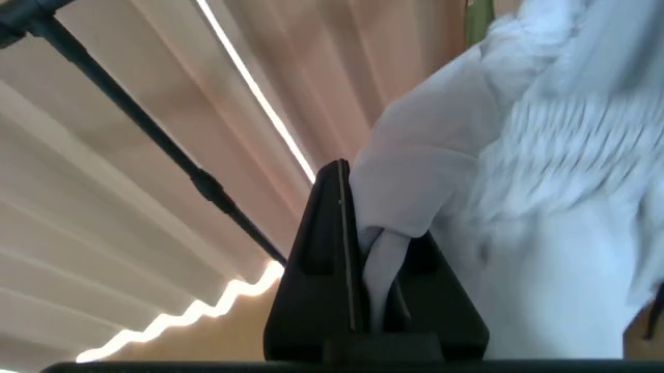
Pixel (229, 254) nearer to the lens than pixel (157, 171)? True or false? false
the depth at pixel (150, 73)? approximately 60.6 cm
what's the real distance pixel (327, 135) to pixel (420, 57) approximately 26.5 cm
Which is further into the scene, pixel (420, 57) or pixel (169, 315)? pixel (169, 315)
How far would I have to move to get from pixel (229, 254) to pixel (169, 315) in a straight line? approximately 45.1 cm
What's the range from the camera to pixel (327, 135)? approximately 79.9 cm
How distant is pixel (150, 73) from pixel (98, 336)? approximately 115.0 cm
